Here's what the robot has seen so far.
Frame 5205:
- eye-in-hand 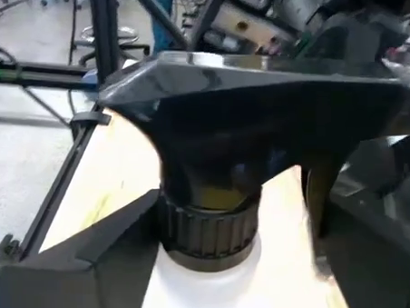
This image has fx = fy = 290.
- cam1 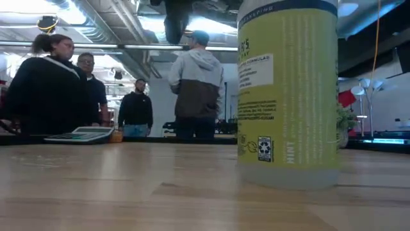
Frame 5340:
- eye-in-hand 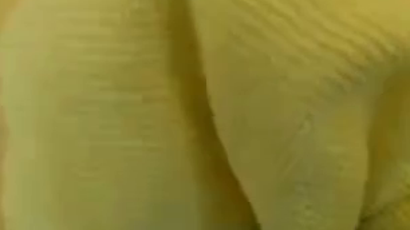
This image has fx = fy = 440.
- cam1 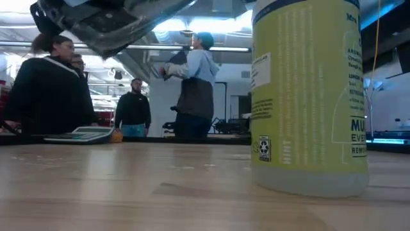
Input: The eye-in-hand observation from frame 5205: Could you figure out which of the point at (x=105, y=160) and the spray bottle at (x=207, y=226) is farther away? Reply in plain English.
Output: The point at (x=105, y=160) sits farther back.
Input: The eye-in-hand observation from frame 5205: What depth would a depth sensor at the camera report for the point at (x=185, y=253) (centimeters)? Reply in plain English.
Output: 8.9 cm from the camera.
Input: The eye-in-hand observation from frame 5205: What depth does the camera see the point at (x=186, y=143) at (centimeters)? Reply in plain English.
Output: The camera is 7.3 cm from the point at (x=186, y=143).
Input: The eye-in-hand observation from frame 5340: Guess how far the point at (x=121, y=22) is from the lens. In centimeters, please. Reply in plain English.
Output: Depth: 9.1 cm.
